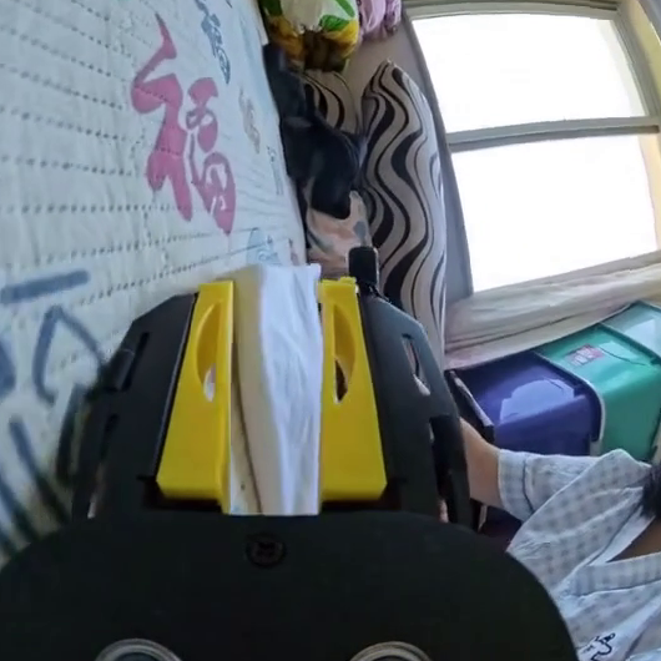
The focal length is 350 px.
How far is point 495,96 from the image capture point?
1.67m

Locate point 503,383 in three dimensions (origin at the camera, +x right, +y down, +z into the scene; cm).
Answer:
(71.1, 23.1, 137.2)

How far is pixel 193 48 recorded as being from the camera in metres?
0.21

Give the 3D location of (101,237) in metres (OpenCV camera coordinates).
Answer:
(-0.091, -0.035, 0.117)

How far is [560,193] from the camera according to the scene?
180.9cm

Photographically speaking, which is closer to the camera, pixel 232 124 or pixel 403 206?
pixel 232 124

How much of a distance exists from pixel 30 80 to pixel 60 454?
0.434ft

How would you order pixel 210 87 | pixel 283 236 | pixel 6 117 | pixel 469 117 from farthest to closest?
pixel 469 117, pixel 283 236, pixel 210 87, pixel 6 117

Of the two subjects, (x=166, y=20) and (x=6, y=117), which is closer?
(x=6, y=117)

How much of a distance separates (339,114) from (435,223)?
0.56m

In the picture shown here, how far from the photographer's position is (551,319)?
1.50 meters

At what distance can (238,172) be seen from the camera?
12.21 inches

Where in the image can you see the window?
(553, 145)

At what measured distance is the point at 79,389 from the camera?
0.333 ft

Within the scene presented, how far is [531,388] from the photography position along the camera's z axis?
1255mm

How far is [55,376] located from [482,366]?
1666 mm

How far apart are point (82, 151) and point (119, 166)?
0.97 inches

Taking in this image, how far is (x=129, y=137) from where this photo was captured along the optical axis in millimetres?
135
